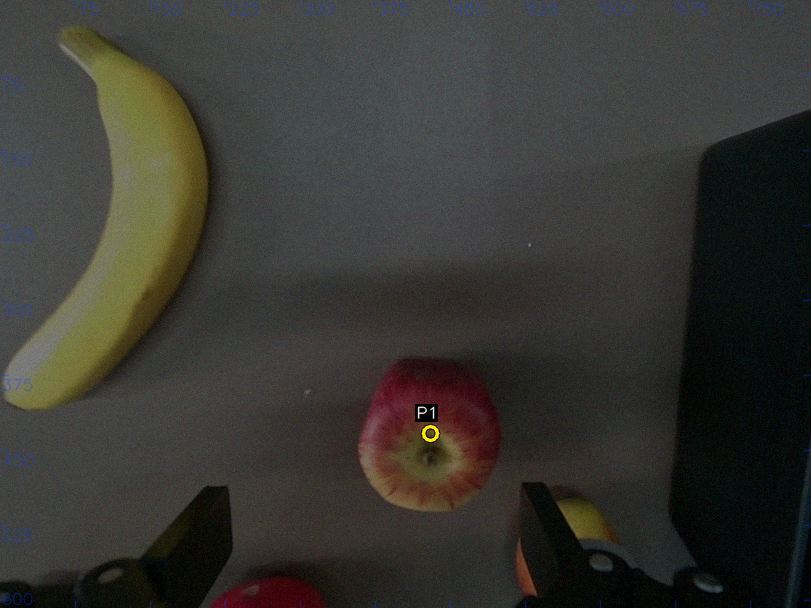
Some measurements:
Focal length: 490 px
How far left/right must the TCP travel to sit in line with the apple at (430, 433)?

right 1.9 centimetres

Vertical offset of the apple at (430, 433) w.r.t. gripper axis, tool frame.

up 0.3 centimetres

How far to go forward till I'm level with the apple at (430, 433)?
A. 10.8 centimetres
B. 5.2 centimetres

B. 5.2 centimetres

